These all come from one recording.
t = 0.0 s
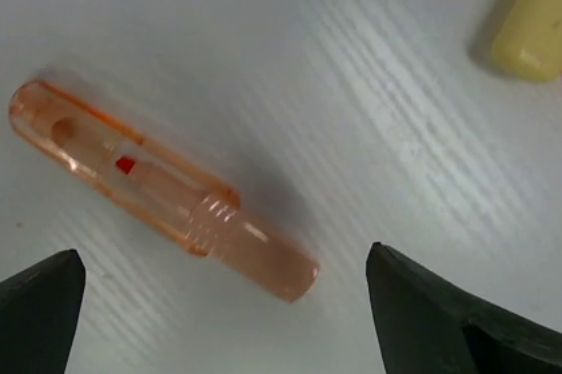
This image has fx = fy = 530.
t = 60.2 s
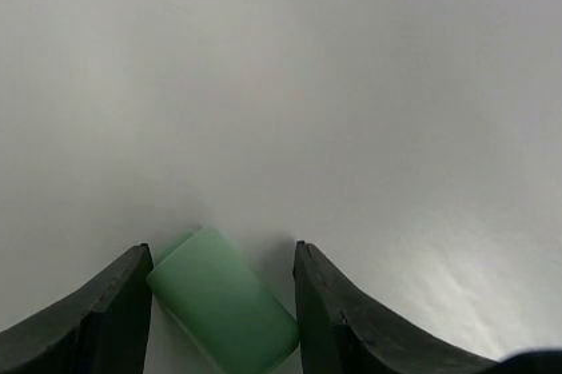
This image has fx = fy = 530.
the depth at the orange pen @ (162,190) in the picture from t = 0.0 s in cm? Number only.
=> 18.1
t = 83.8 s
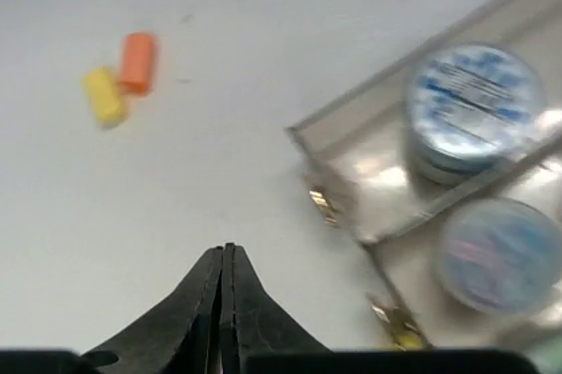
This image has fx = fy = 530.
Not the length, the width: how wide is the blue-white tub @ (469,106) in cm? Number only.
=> 6.3
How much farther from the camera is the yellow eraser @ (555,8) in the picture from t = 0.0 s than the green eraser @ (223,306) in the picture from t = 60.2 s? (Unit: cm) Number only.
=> 3.0
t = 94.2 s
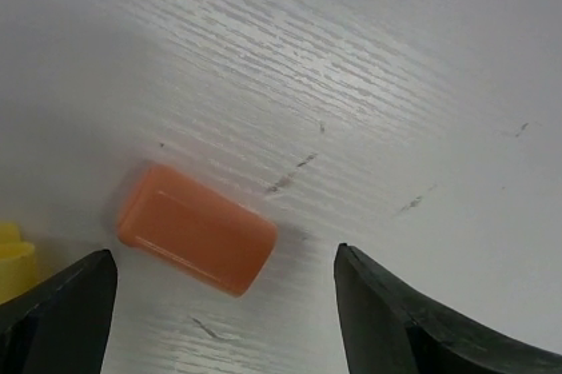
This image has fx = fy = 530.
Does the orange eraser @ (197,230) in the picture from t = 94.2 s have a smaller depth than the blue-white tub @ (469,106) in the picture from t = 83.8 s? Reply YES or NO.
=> YES
